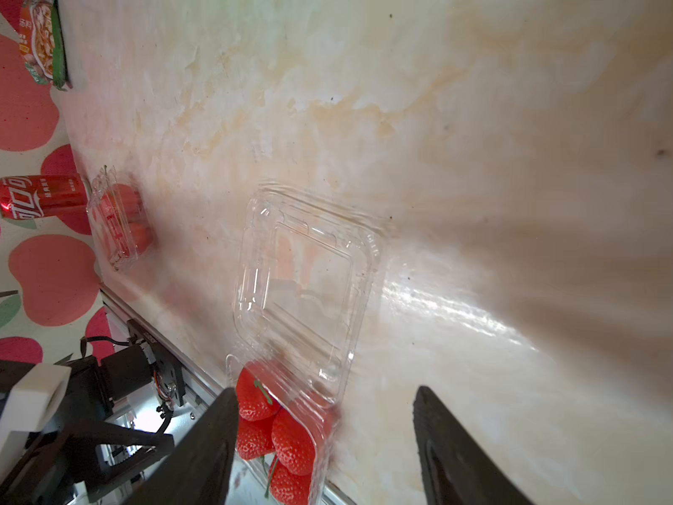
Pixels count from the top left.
How far is the lid at <301, 288> beyond where the jaws currently end, along the gripper axis? around 95 mm
Based on this wrist cam shot, is the lid at <301, 288> left of where the TCP is now? Yes or no? yes
